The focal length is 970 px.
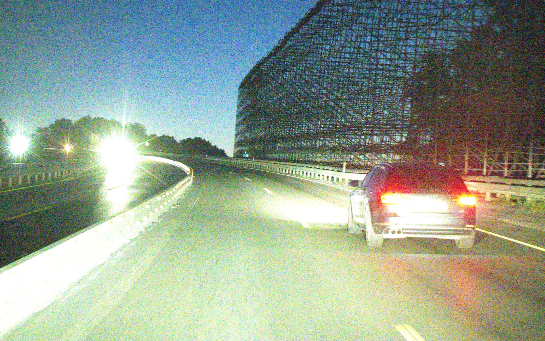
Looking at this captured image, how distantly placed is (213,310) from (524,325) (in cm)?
306

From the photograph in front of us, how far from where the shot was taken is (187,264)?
1371 cm

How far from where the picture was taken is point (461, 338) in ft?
27.9

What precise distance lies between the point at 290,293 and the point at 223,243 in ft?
19.6

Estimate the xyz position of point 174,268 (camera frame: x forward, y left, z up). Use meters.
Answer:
(13.35, 1.31, -1.38)

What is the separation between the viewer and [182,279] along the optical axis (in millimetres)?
12029

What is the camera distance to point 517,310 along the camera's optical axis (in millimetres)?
10210

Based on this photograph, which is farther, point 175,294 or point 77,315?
point 175,294

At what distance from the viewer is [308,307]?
32.9 feet

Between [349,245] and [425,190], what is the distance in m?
2.73

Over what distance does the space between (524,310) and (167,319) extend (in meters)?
3.80

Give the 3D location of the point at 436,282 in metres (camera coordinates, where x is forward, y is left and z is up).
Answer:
(12.45, -2.12, -1.46)

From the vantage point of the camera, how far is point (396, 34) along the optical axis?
2548 inches

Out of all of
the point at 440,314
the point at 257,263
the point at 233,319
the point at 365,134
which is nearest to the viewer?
the point at 233,319

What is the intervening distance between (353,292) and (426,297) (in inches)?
32.3

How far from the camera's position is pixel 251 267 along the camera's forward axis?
1349cm

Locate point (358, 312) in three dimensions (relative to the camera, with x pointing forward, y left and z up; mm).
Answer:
(9750, -879, -1450)

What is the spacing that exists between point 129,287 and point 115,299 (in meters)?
1.02

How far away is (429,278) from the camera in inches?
498

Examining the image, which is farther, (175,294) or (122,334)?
(175,294)

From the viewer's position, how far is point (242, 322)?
9.11 meters

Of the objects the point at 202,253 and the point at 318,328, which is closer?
the point at 318,328

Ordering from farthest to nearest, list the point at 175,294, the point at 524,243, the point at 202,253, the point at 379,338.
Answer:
1. the point at 524,243
2. the point at 202,253
3. the point at 175,294
4. the point at 379,338
